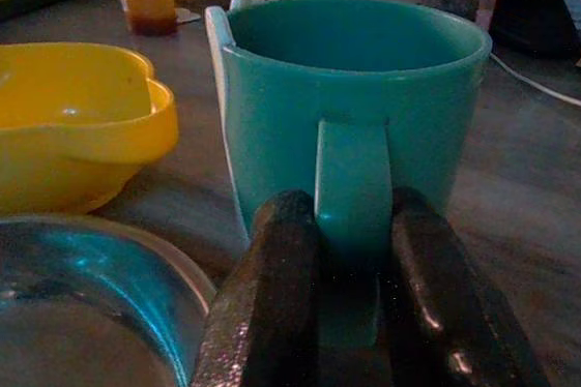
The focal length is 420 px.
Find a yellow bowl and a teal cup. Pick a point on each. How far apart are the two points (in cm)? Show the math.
Yellow bowl: at (86, 114), depth ≈ 21.6 cm
Teal cup: at (348, 93), depth ≈ 9.0 cm
Offset in the image plane ≈ 13.1 cm
Depth offset = 21.6 - 9.0 = 12.6 cm
Distance = √(offset in the image plane² + depth offset²) = √(13.1² + 12.6²) = 18.2 cm
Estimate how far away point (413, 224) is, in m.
0.076
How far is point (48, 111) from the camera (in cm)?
21.3
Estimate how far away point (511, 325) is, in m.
0.059
